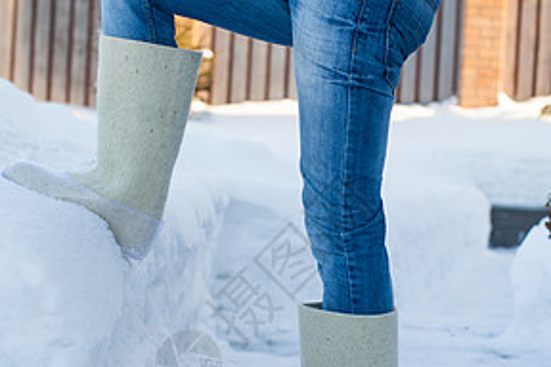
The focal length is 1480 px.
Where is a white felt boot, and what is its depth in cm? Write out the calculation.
Location: (129, 140)
Endpoints: (102, 216), (161, 46)
Apparent size = sqrt((161 - 102)**2 + (216 - 46)**2) = 180 px
Real size ~ 29.0 cm
Depth = focal length * real size / apparent size = 1480 * 29.0 / 180 = 238.4 cm
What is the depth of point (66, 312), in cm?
220.5
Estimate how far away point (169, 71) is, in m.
2.371
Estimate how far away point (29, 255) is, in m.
2.220
